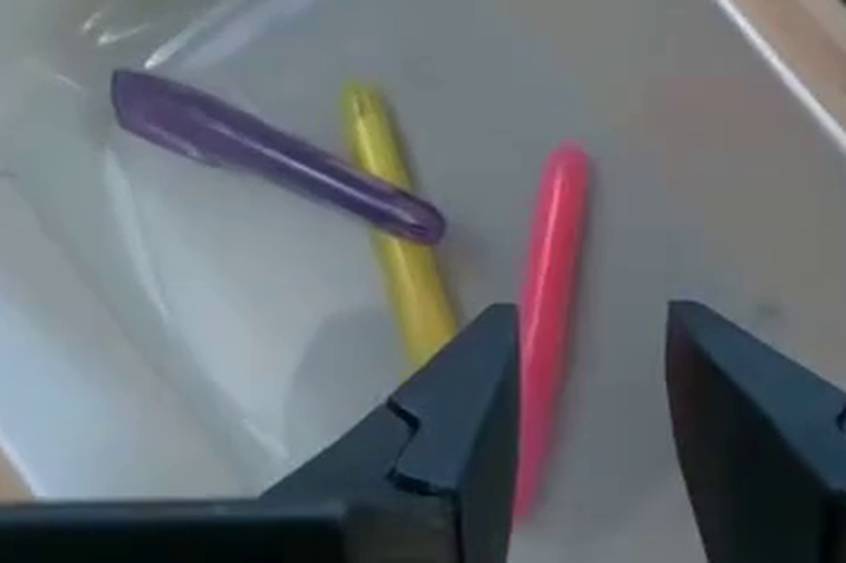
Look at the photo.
Suppose a bug flipped the camera feed horizontally. Would the purple marker @ column 168, row 113 then show up to the left or right of the yellow marker @ column 408, row 267?
=> right
If a robot used the yellow marker @ column 408, row 267's position as its estimate of where the purple marker @ column 168, row 113 is, which way would that estimate be off in the image, right or left?
=> right
If a loop walks image rows from top to bottom, which of the purple marker @ column 168, row 113 or the yellow marker @ column 408, row 267 does it hit last?
=> the yellow marker
If you rotated this photo by 180 degrees, would the purple marker @ column 168, row 113 be the lower of the two, compared with the yellow marker @ column 408, row 267?
=> yes
